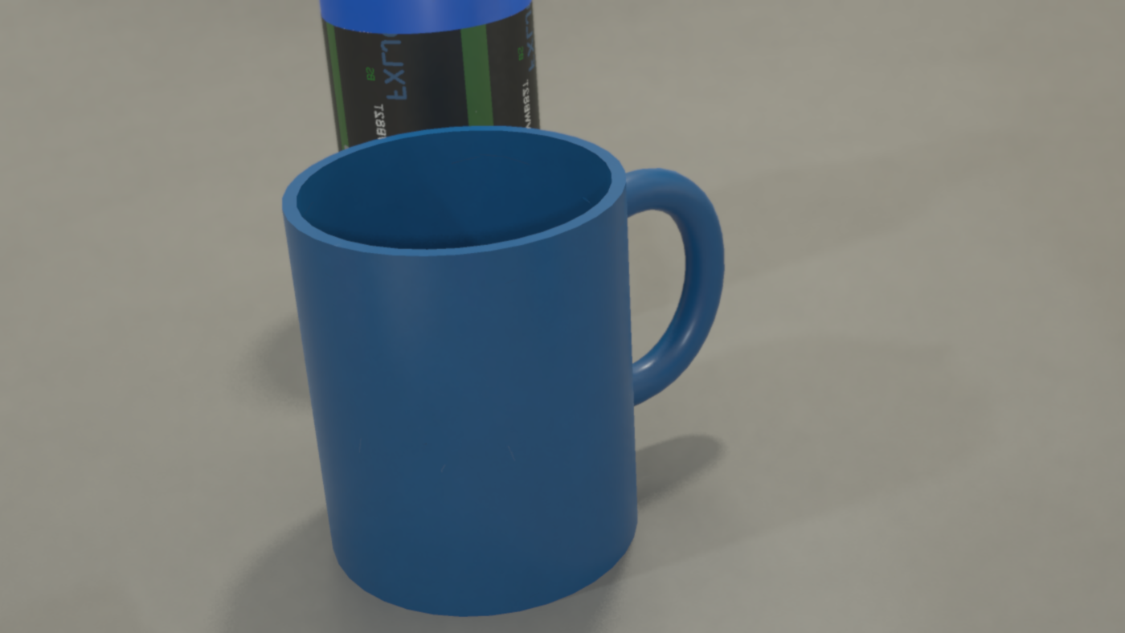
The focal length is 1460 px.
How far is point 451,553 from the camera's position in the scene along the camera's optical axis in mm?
309

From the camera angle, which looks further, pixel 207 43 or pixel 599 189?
pixel 207 43

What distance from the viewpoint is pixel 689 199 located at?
0.343 m

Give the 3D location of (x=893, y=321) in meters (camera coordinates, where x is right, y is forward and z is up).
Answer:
(0.097, 0.428, -0.002)

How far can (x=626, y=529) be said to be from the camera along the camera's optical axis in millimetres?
332

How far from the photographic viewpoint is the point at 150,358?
0.431 m

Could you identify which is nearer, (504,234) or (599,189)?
(599,189)

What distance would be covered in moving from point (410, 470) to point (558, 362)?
3.8 centimetres

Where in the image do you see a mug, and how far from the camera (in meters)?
(484, 357), 0.288 meters

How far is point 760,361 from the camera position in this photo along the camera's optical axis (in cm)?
41.1

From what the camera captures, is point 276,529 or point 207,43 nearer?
point 276,529

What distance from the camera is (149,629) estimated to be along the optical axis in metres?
0.318

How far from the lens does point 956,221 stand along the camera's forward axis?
1.606 ft

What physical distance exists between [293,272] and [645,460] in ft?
0.359

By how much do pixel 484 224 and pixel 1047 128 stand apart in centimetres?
30.0

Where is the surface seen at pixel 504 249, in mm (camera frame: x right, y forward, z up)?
(-11, 279, 13)

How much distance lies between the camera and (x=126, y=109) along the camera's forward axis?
2.107ft
